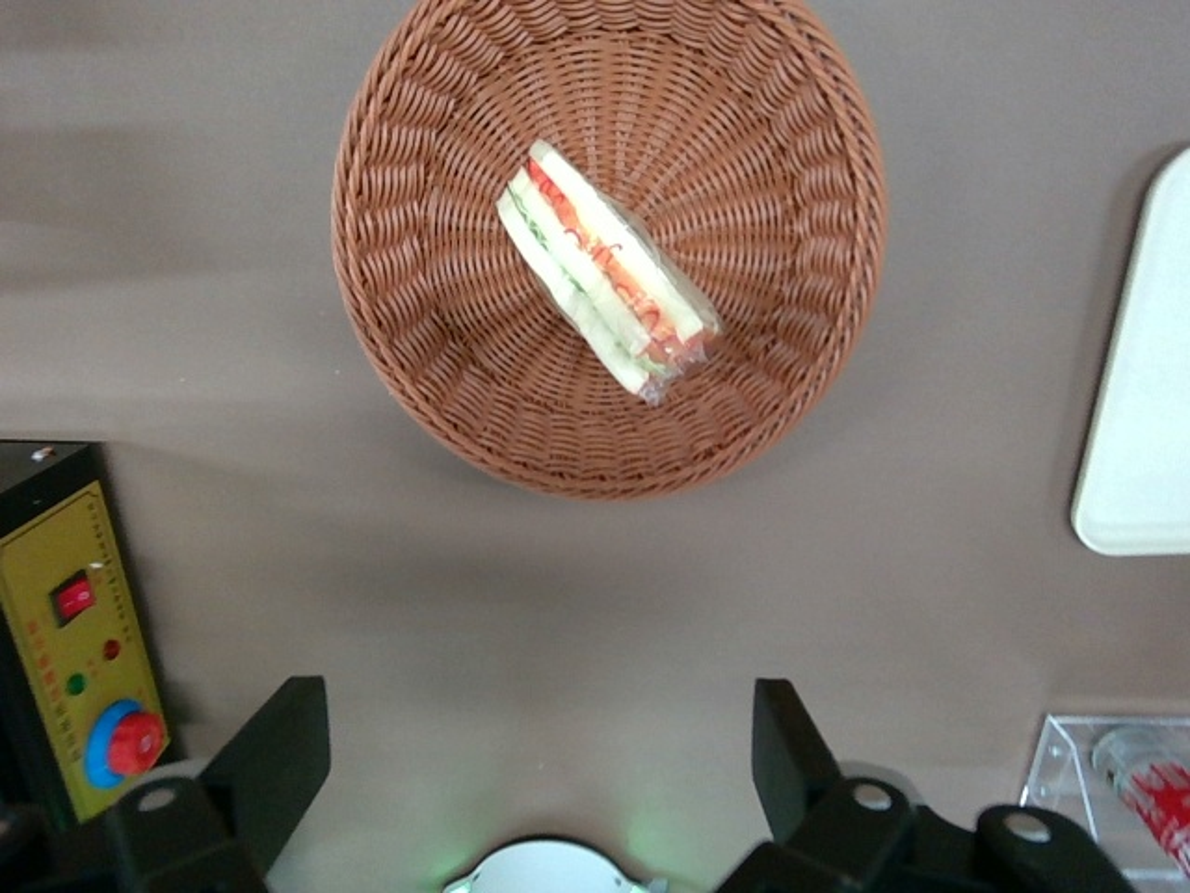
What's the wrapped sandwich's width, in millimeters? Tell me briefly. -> From the image, the width of the wrapped sandwich is estimated at 54 mm.
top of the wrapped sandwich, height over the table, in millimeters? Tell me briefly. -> The top of the wrapped sandwich is 129 mm above the table.
